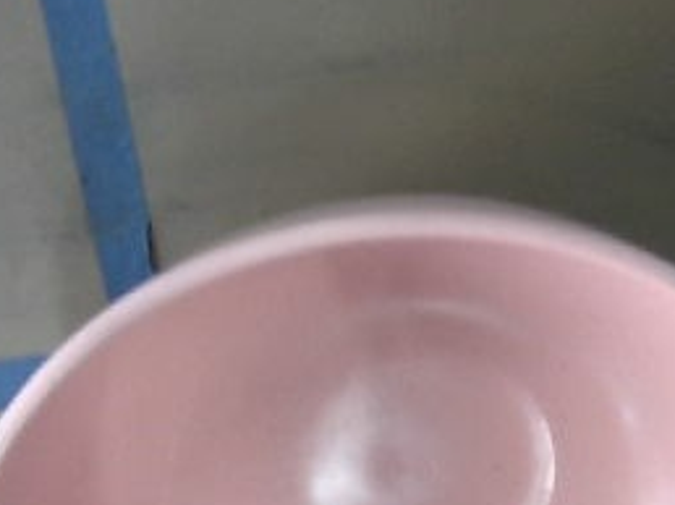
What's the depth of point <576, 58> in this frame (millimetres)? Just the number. 190
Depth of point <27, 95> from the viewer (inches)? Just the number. 7.6
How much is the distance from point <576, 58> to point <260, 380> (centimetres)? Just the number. 7.0
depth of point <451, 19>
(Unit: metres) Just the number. 0.188
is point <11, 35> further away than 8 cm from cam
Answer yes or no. yes
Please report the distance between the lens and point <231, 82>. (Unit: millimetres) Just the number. 192
